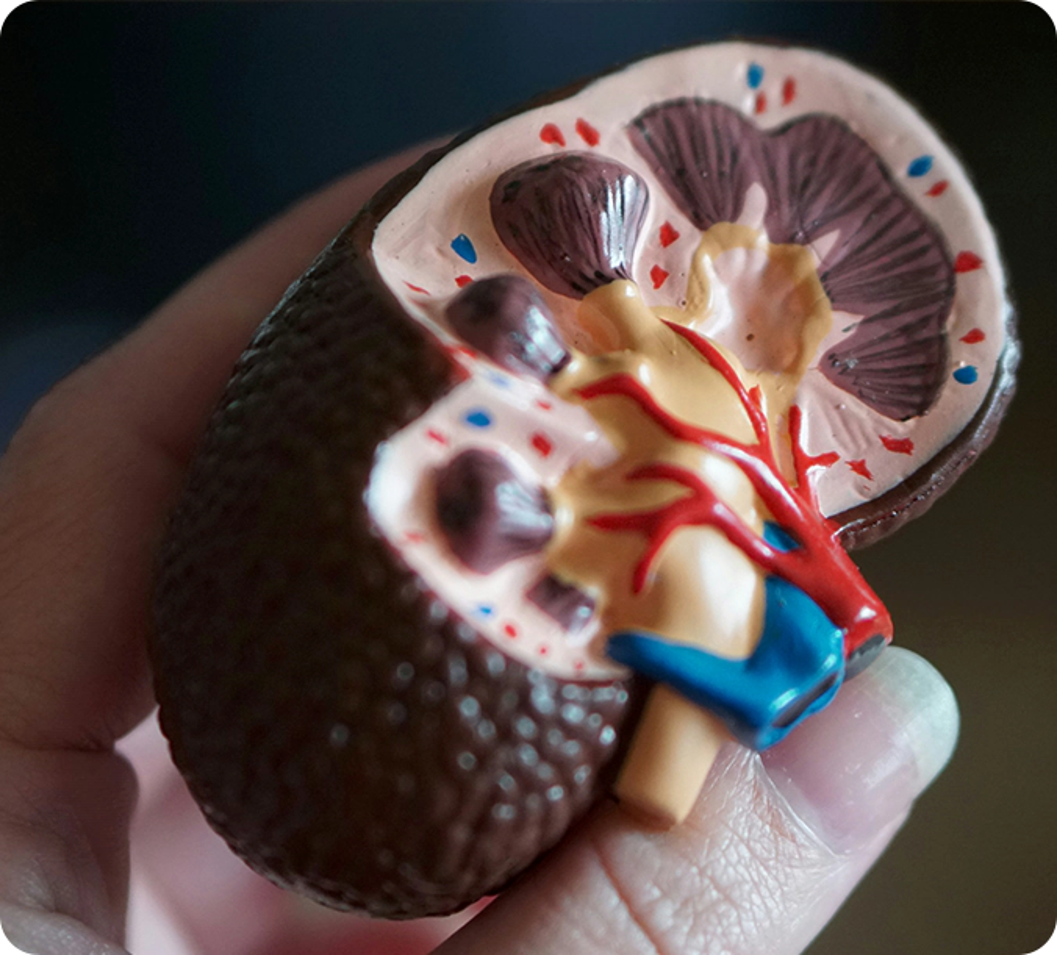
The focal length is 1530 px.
**Estimate the physical length of the anatomical kidney model from the picture. I need it in m. Leave out the unit.**
0.076

**Tell me the width of the anatomical kidney model in the real world. I need it in m. Leave out the unit.**
0.051

